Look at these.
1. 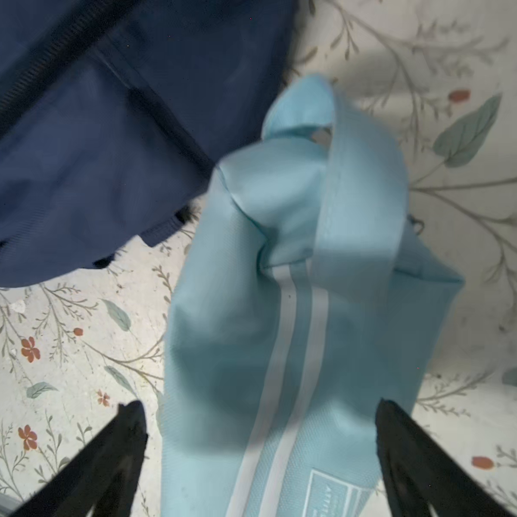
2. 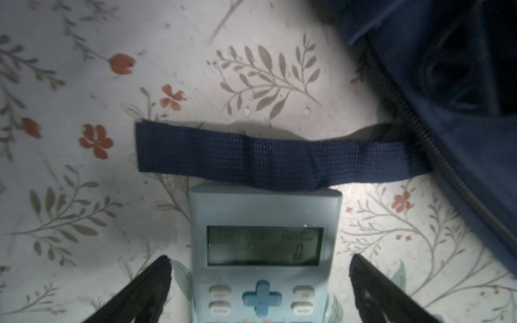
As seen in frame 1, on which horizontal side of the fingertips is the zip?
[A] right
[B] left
B

